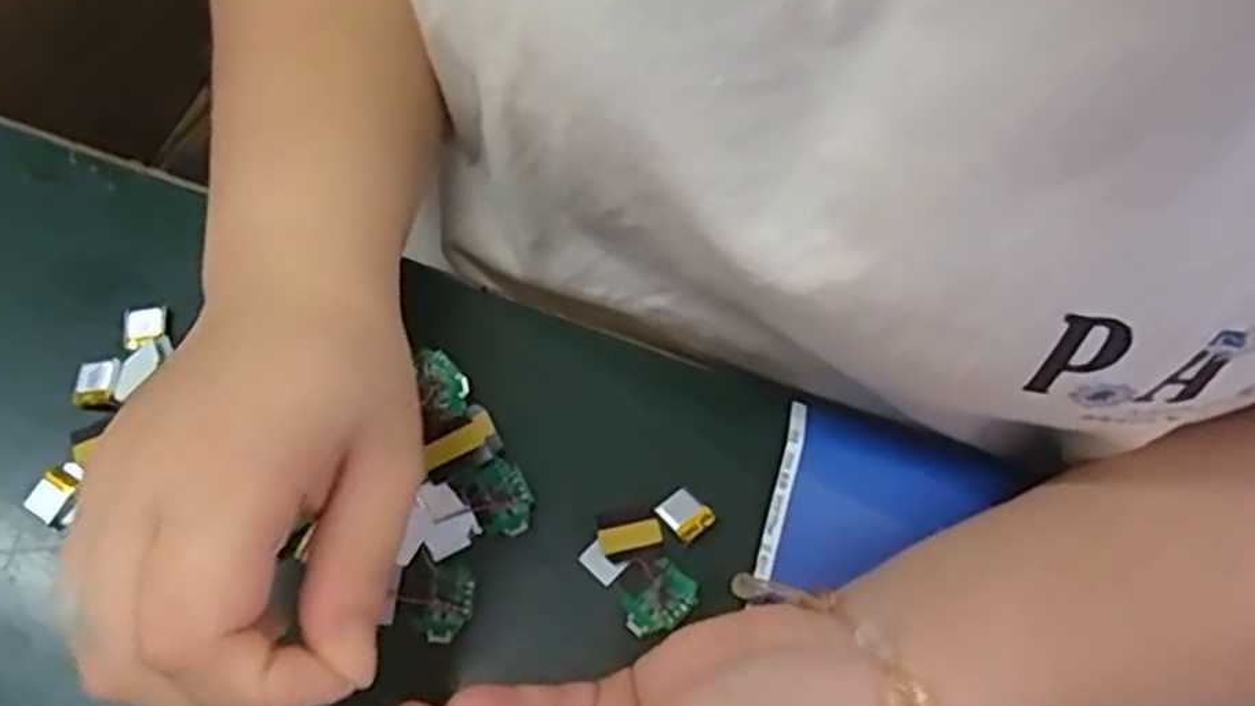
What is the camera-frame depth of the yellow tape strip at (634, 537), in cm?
32.3
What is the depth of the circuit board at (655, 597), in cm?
31.3
